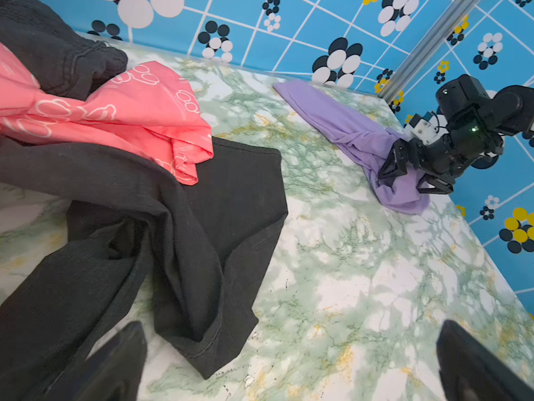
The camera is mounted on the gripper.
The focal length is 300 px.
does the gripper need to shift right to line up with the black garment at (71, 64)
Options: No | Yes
No
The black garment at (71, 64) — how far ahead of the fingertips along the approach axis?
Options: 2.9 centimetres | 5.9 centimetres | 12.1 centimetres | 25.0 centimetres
25.0 centimetres
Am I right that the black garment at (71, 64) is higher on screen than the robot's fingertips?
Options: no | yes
yes
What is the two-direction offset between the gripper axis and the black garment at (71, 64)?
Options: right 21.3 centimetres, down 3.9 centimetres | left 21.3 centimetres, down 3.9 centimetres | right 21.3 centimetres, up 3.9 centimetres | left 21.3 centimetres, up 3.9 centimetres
left 21.3 centimetres, up 3.9 centimetres
